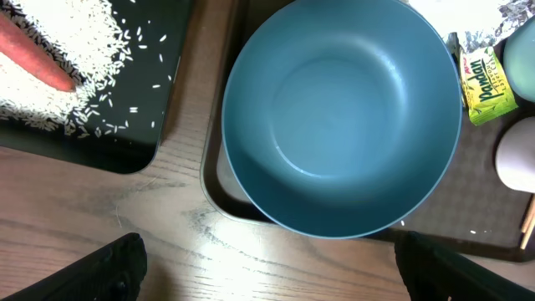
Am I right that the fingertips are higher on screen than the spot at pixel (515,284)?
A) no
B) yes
B
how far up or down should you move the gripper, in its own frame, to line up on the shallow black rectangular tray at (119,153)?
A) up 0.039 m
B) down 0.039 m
B
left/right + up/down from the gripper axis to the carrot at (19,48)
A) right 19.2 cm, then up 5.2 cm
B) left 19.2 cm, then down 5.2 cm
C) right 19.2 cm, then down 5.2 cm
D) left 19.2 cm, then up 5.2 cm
D
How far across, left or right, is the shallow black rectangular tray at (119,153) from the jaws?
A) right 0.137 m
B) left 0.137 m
B
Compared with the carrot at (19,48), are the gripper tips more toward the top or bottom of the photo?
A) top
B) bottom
B
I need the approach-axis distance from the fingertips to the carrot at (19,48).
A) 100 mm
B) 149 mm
B
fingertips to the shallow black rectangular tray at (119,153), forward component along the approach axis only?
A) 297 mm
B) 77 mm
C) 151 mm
C
